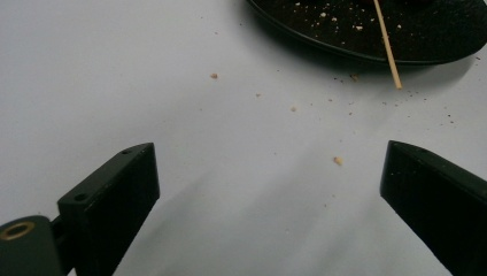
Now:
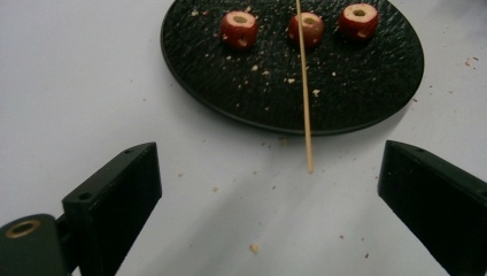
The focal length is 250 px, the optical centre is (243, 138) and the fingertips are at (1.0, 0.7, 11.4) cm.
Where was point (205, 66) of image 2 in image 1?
[278, 6]
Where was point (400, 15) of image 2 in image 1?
out of view
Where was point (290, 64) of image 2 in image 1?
[355, 16]
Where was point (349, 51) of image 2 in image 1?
[411, 11]
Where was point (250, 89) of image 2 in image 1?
[323, 29]
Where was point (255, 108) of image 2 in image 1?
[333, 41]
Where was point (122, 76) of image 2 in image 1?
[192, 13]
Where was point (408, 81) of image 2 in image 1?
[478, 32]
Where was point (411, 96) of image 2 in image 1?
[477, 49]
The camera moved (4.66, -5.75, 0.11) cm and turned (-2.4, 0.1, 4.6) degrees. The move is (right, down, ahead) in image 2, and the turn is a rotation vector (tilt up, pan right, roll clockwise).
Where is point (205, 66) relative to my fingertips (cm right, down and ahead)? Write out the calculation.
Match in image 1: (278, 6)
Lens distortion: small
Without the rotation = (278, 6) rotated by (2.4, -0.1, -4.6) degrees = (267, -10)
Shift in y = -10 - 66 = -76 px
Pixels from centre = -10 - 138 = -148 px
Depth = (focal length * move down - pixels from centre * move ahead) / shift = (250 * (-5.75) - (-148) * 0.11) / (-76) = (-1437.5 - (-16.28)) / (-76) = -1421.22 / (-76) = 18.7 cm
Right of the camera = (x - centre x) * depth / focal length = (205 - 243) * 18.7 / 250 = -2.8 cm
Down from the camera = (y - centre y) * depth / focal length = (66 - 138) * 18.7 / 250 = -5.4 cm
Offset = (right, down, depth) - fingertips = (-2.8, -5.4, 18.7) - (1.0, 0.7, 11.4) = (-3.8, -6.1, 7.3) cm
Between the fingers? no
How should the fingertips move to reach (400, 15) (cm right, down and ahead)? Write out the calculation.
Match in image 1: out of view, so can't triangulate
Depth by eye ~ 21.8 cm
Right of the camera = (x - centre x) * depth / focal length = (400 - 243) * 21.8 / 250 = 13.7 cm
Down from the camera = (y - centre y) * depth / focal length = (15 - 138) * 21.8 / 250 = -10.7 cm
Offset = (right, down, depth) - fingertips = (13.7, -10.7, 21.8) - (1.0, 0.7, 11.4) = (12.7, -11.4, 10.4) cm
Between the fingers? no
